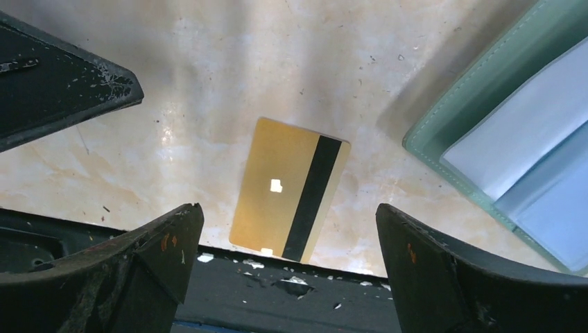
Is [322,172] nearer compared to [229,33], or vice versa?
[229,33]

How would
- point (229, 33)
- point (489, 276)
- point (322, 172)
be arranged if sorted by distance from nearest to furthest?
point (489, 276) < point (229, 33) < point (322, 172)

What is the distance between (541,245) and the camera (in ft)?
0.561

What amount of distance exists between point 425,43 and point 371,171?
71mm

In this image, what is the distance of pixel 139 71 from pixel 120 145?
0.045 m

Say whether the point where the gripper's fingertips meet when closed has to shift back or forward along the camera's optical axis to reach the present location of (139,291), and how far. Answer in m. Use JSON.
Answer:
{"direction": "back", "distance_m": 0.059}

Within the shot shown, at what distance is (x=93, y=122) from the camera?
172mm

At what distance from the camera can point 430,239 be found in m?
0.096

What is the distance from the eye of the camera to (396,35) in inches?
5.78

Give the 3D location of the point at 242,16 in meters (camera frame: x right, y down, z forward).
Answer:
(-0.026, -0.075, 0.148)

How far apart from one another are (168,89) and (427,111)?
13.9 cm

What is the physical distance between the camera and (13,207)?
19.5 cm

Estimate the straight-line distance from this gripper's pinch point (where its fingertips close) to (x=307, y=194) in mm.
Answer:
33

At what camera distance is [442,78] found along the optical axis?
0.500 ft

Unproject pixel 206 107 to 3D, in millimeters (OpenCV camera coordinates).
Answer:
(-48, -33, 165)

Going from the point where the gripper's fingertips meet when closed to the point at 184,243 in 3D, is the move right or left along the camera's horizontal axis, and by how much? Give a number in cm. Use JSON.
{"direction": "left", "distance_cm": 4.2}

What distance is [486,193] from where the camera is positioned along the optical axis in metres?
0.163

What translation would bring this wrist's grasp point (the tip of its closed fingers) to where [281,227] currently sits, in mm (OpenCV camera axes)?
(-4, 16, 40)

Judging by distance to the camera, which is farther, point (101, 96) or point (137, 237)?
point (101, 96)

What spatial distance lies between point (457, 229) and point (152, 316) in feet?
0.555

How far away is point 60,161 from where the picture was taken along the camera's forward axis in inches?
7.15

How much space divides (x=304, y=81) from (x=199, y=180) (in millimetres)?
85

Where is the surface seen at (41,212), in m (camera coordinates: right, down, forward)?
(-0.167, 0.029, 0.195)

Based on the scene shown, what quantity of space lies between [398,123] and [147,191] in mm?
154

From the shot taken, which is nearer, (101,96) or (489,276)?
(489,276)

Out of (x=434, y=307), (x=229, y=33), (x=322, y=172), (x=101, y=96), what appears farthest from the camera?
(x=322, y=172)

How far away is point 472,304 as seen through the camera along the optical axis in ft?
0.229
